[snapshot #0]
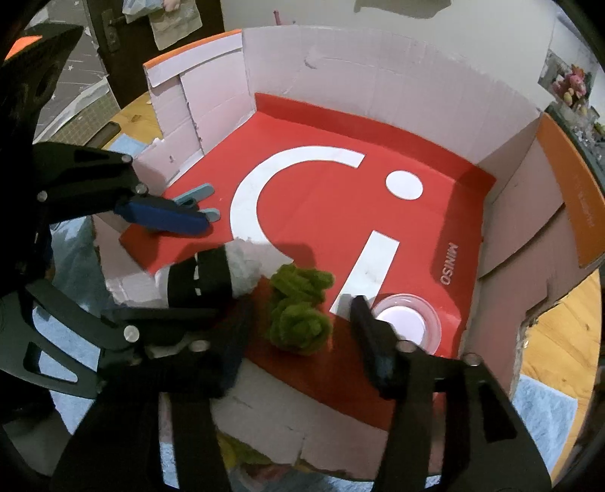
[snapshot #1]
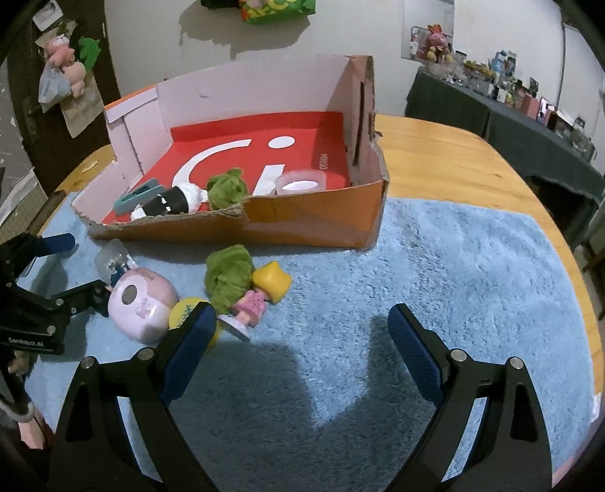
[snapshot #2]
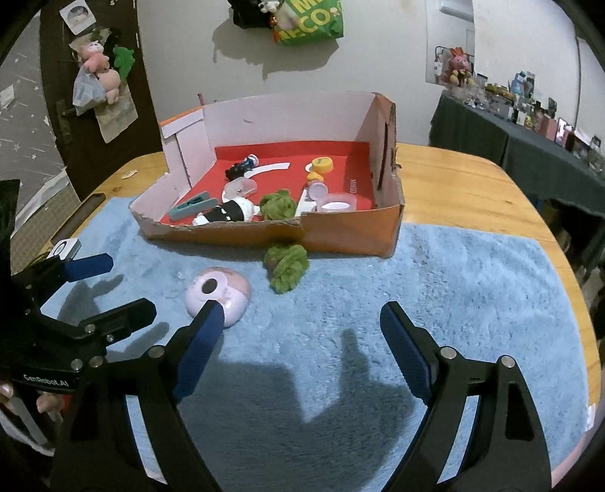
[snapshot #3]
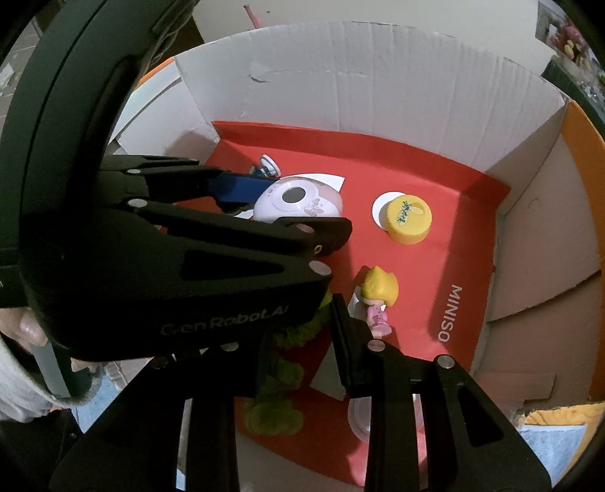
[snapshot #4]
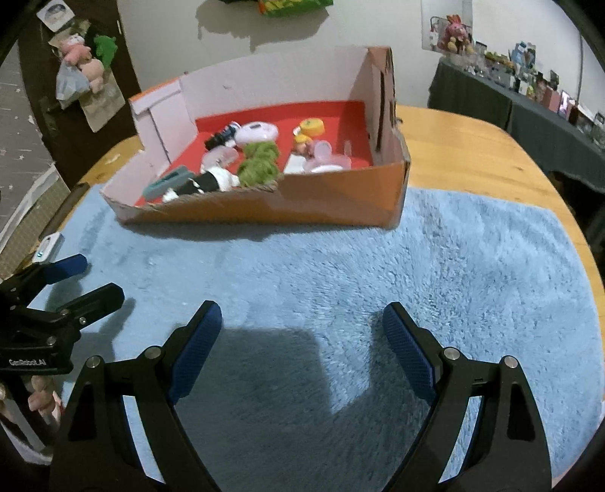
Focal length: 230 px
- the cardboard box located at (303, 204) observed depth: 5.4 inches
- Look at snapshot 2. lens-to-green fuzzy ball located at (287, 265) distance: 6.5 inches
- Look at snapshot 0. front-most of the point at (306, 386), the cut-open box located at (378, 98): the point at (306, 386)
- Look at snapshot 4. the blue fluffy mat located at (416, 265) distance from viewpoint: 5.1 inches
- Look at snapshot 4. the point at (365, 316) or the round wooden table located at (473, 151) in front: the point at (365, 316)
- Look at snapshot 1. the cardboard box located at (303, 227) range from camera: 5.2 inches
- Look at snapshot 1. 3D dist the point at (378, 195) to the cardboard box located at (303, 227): 1.8 inches
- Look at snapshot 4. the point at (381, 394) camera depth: 3.5 inches
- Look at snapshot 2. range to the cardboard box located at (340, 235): 6.7 inches
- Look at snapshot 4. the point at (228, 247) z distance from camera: 6.3 inches
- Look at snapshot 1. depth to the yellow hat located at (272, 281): 4.8 inches
